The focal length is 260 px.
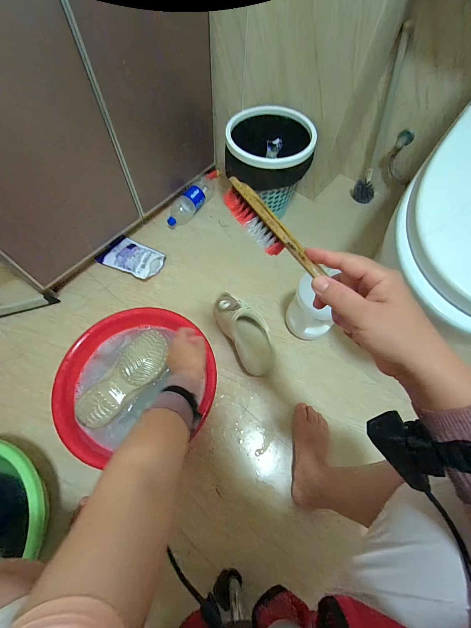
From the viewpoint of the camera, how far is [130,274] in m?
0.876

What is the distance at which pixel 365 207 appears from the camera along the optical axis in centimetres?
105.4

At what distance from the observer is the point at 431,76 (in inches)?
28.30

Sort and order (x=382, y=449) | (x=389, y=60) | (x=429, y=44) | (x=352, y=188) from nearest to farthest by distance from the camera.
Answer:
1. (x=382, y=449)
2. (x=429, y=44)
3. (x=389, y=60)
4. (x=352, y=188)

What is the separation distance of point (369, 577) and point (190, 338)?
0.442m

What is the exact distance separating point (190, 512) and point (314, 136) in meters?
1.031

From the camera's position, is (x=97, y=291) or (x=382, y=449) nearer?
(x=382, y=449)

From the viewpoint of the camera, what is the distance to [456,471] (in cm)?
21.9

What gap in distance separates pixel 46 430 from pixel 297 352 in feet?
2.324

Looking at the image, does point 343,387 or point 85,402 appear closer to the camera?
point 85,402

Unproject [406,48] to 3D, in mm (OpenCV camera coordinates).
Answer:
(469, -727, 720)

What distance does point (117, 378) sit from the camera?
62.7 cm

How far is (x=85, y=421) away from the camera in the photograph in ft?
1.940

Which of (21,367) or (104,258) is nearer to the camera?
(21,367)

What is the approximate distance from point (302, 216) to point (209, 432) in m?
0.874

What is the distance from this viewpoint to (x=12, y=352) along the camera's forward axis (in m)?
0.773

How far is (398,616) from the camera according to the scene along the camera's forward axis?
0.279m

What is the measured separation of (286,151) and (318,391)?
79.6 centimetres

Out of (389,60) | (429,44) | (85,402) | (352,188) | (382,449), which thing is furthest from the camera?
(352,188)

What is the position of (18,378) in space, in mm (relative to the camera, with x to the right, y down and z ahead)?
(-607, 181, 735)

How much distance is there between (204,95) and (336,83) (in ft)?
1.291

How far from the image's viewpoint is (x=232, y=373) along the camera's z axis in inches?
29.78

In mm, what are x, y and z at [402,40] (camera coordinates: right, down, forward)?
(454, -746, 716)
